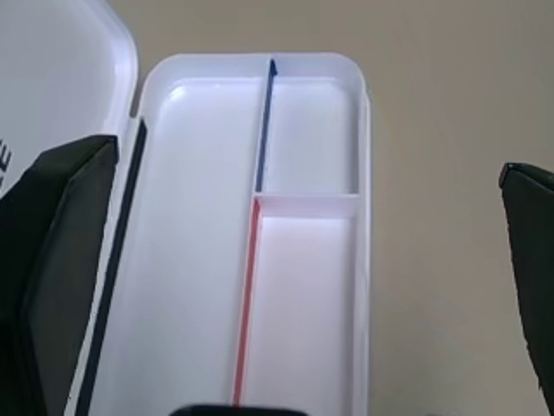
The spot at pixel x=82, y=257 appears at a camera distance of 11 cm.
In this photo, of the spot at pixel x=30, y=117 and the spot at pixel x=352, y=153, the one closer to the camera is the spot at pixel x=30, y=117.
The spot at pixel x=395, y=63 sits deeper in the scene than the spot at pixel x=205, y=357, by 5 cm.
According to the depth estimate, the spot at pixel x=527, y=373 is 21 cm from the camera.
